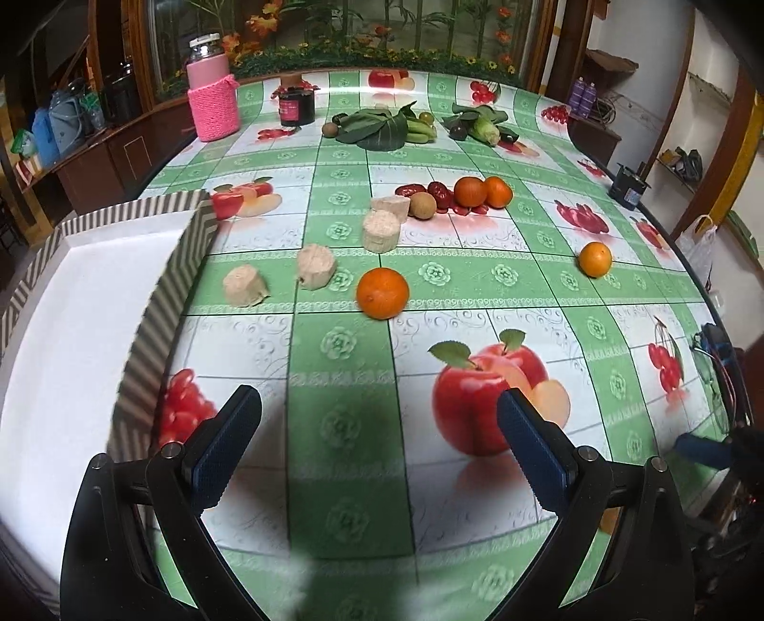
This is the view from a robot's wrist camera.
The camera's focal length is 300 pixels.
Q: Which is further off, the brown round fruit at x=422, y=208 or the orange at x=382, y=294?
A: The brown round fruit
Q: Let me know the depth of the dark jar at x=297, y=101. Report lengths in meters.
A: 0.354 meters
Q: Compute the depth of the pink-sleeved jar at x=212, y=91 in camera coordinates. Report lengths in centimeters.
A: 29.4 centimeters
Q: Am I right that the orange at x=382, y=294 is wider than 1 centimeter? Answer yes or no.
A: Yes
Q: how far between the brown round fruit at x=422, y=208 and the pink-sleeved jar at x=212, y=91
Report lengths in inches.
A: 15.0 inches
